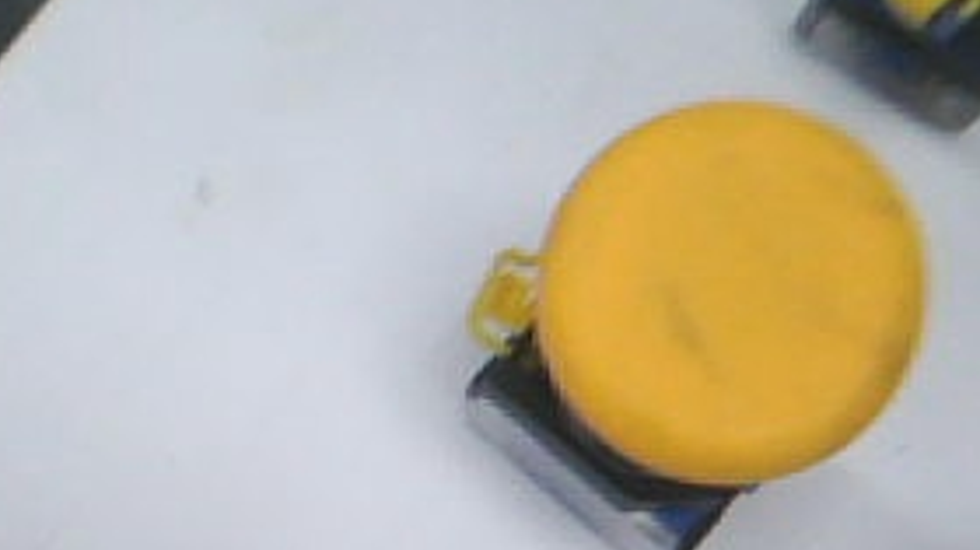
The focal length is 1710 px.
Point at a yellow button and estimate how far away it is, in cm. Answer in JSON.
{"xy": [736, 271], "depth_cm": 16.9}
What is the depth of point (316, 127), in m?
0.249
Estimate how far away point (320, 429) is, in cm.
24.4
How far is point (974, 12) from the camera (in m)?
0.217
